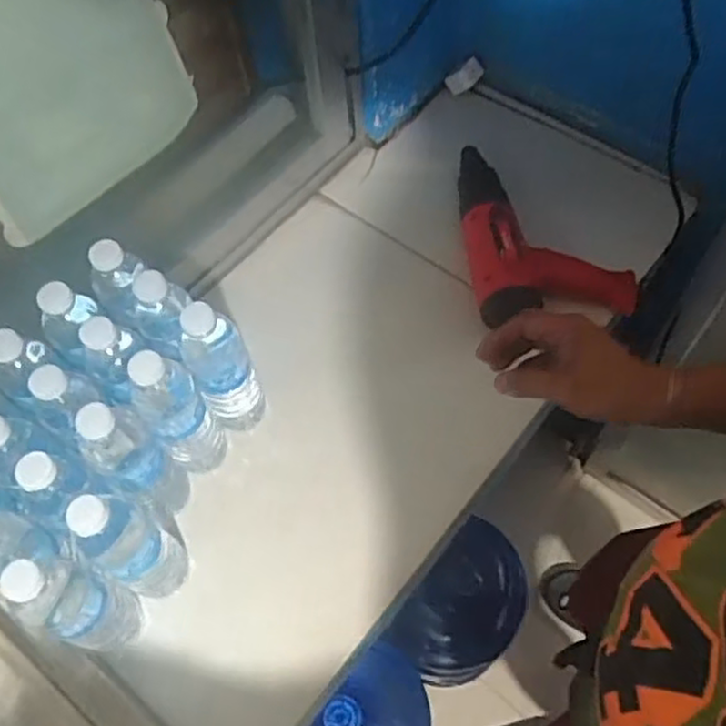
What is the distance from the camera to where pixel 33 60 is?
0.65 meters

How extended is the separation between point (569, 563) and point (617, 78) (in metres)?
1.09

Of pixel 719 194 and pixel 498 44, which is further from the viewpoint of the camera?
pixel 498 44

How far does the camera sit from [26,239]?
70.5 cm

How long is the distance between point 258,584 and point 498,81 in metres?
0.86

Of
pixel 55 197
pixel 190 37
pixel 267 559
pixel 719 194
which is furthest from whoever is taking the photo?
pixel 190 37

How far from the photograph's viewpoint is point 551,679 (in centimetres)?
153.2

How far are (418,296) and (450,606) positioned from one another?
55.0 centimetres

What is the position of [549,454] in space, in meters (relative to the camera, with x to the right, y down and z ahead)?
(0.469, 0.230, 1.806)

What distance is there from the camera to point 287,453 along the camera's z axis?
884 mm

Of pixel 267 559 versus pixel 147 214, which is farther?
pixel 147 214

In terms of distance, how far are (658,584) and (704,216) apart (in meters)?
0.70

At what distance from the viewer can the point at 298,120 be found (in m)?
1.21

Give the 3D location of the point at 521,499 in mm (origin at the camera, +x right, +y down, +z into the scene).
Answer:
(399, 342, 1808)

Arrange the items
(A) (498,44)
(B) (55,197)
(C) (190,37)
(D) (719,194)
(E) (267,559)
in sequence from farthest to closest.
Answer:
(C) (190,37), (A) (498,44), (D) (719,194), (E) (267,559), (B) (55,197)

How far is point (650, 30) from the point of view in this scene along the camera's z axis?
94.8cm

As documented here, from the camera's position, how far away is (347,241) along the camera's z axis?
1.01 metres

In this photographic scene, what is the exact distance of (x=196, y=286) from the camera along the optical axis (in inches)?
36.46

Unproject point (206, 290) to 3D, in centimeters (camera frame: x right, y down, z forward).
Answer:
(-20.3, -9.4, 93.2)

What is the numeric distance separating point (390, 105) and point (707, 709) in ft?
3.17

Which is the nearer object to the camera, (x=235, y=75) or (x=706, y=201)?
(x=706, y=201)

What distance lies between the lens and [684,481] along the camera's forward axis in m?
1.67

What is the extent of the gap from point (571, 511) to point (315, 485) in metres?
1.11
